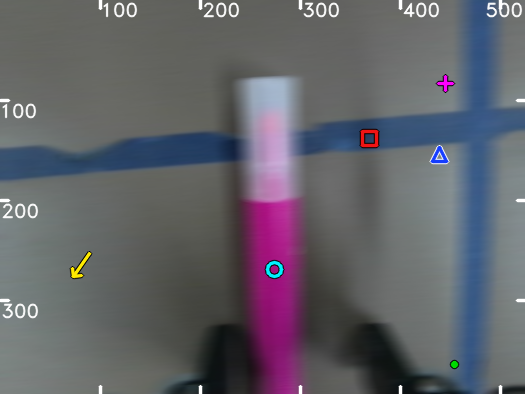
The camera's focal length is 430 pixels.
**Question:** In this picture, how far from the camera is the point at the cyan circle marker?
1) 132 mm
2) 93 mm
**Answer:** 1

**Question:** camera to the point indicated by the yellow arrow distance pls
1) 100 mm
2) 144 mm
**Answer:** 2

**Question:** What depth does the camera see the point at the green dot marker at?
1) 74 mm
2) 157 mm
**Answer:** 2

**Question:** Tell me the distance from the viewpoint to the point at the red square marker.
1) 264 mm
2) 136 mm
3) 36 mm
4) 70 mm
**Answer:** 2

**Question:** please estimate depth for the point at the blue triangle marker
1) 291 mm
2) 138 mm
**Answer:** 2

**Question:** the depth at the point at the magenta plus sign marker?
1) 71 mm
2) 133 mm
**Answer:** 2

